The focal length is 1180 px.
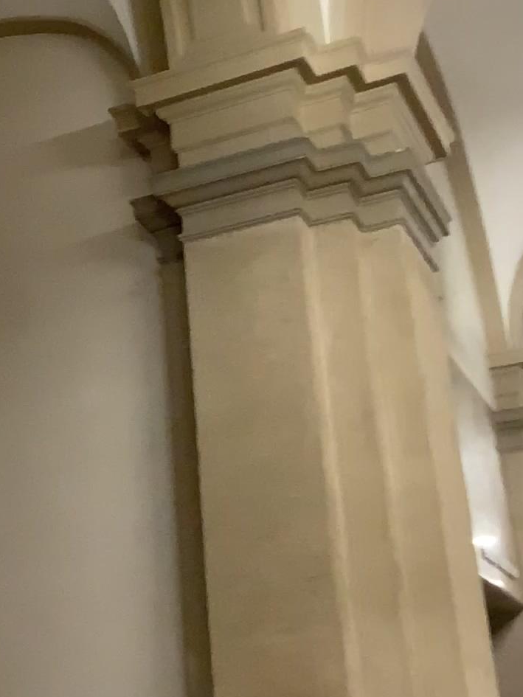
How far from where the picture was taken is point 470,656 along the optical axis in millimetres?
4679

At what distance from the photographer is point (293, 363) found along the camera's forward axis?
4.91m

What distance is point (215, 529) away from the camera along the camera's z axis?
4.78 m

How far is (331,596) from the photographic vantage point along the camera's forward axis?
15.1ft

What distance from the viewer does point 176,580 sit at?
4.95 metres

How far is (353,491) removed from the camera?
4779 mm
